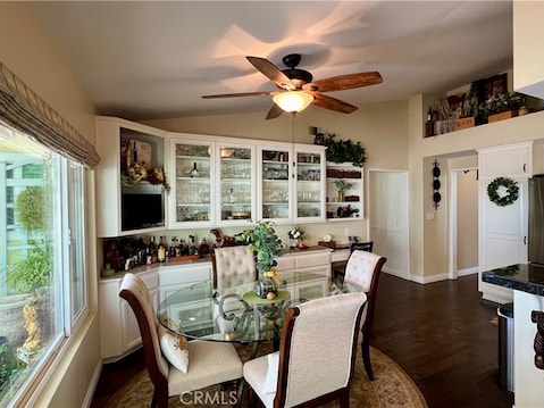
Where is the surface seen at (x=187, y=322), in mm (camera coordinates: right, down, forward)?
(-569, 820, 2295)

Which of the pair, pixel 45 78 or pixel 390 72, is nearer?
pixel 45 78

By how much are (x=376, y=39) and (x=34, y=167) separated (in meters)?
2.46

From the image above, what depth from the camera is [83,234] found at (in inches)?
114

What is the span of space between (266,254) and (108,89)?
189 cm

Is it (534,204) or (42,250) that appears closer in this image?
(42,250)

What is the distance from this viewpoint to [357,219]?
5.12 meters

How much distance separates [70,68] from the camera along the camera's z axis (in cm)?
235

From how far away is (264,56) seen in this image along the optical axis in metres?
2.54

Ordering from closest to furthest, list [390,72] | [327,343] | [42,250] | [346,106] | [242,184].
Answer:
[327,343], [42,250], [346,106], [390,72], [242,184]

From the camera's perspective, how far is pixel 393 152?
5.38 meters

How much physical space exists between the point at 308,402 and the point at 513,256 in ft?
13.0

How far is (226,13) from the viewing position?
1.84 metres

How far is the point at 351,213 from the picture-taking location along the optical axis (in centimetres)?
504

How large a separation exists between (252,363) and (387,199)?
4762 millimetres

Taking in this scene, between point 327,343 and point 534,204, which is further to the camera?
point 534,204

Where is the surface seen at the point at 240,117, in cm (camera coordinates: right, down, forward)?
(-41, -117, 439)

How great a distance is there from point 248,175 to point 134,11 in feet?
8.63

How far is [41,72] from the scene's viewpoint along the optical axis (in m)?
1.80

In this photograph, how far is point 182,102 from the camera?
11.2 feet

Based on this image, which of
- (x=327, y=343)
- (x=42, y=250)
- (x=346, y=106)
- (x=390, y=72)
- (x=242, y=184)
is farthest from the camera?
(x=242, y=184)

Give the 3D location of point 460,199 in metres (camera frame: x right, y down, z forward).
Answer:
(3.57, -0.08, 5.67)

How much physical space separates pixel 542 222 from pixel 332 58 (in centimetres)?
317
